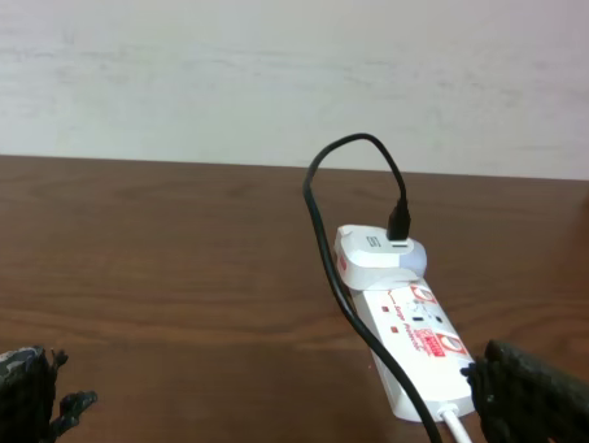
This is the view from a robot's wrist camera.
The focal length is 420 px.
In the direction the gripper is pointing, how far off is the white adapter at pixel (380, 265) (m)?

0.221 metres forward.

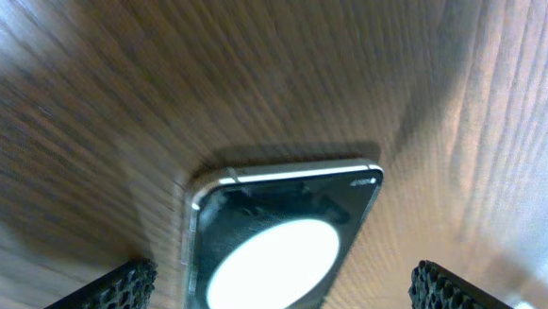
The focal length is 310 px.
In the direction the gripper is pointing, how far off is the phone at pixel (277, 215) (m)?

0.013 metres forward.

